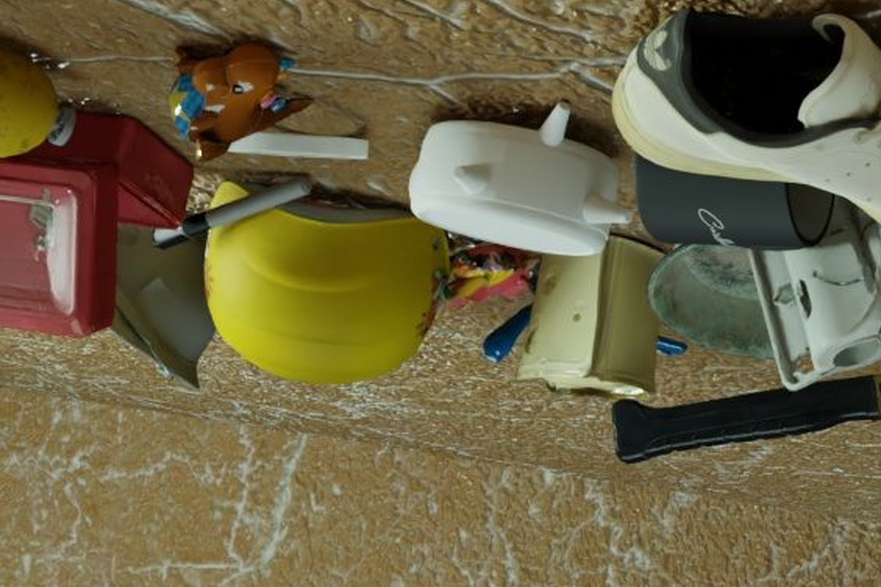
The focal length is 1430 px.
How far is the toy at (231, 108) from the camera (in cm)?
86.3
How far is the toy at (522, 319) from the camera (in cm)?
130.5
